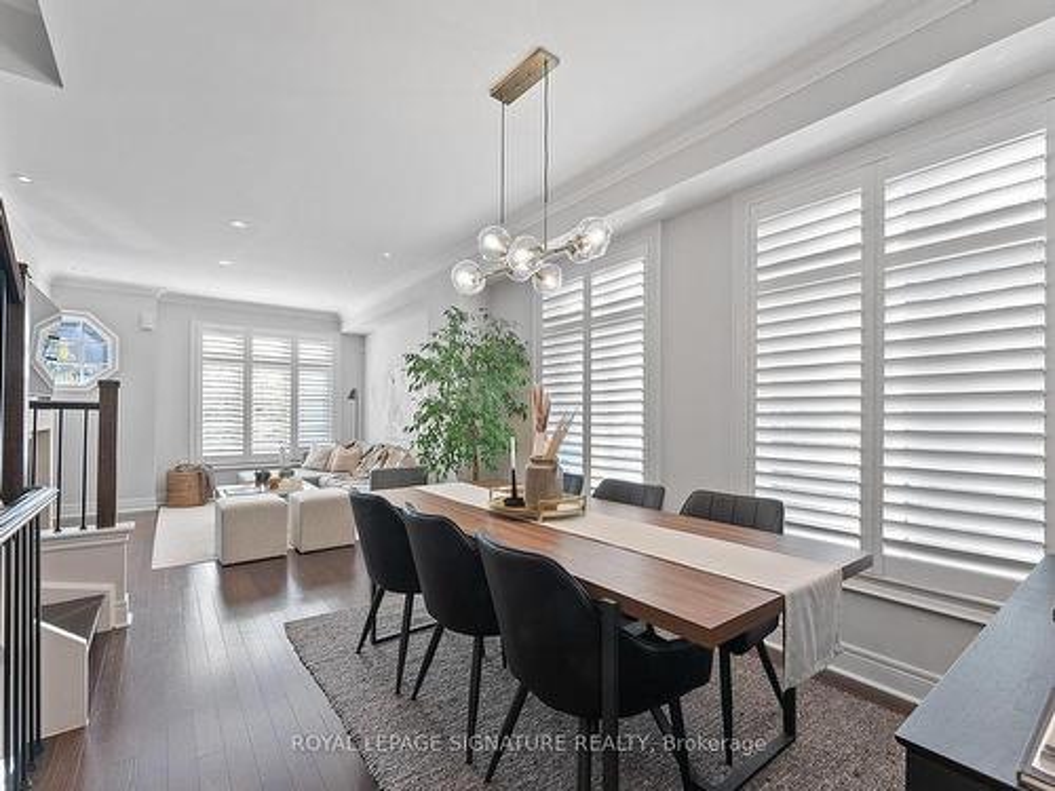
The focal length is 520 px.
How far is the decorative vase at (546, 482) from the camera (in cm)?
238.3
